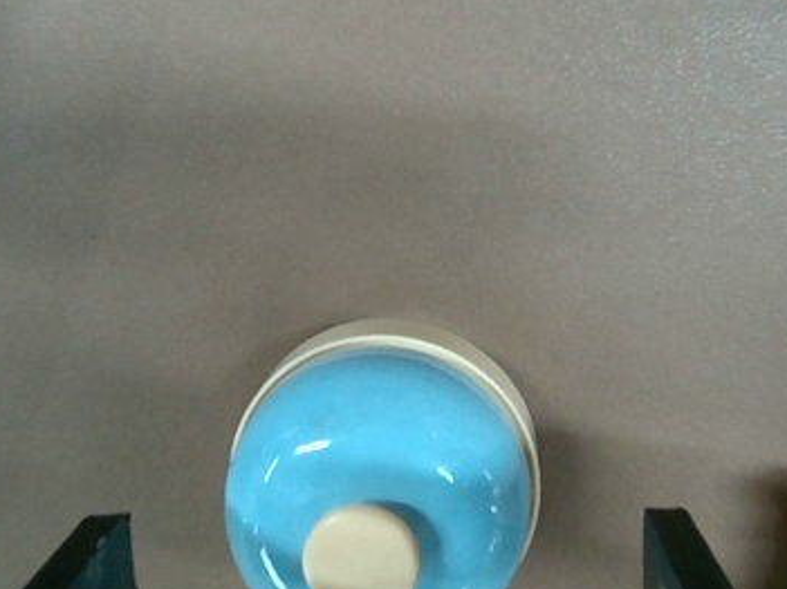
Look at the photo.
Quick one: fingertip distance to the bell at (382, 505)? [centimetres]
2.0

